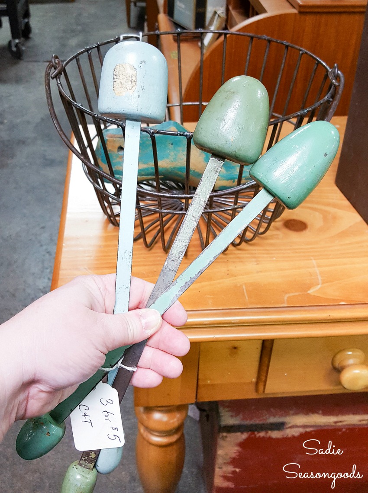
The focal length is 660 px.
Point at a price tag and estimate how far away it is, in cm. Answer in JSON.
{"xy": [98, 420], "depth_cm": 57.3}
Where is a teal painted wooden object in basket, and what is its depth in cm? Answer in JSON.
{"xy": [165, 158], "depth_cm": 72.8}
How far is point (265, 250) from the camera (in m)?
0.729
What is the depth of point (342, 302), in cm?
66.4
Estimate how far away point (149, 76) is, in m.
0.570
